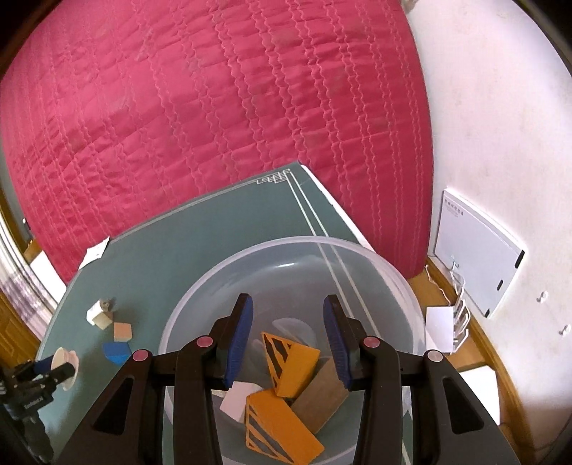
Q: i need the depth for the surface at (226, 200)
A: About 475 millimetres.
Q: i need the depth for the surface at (132, 99)
A: About 392 millimetres.
Q: i need the depth for the surface at (407, 172)
A: About 642 millimetres.
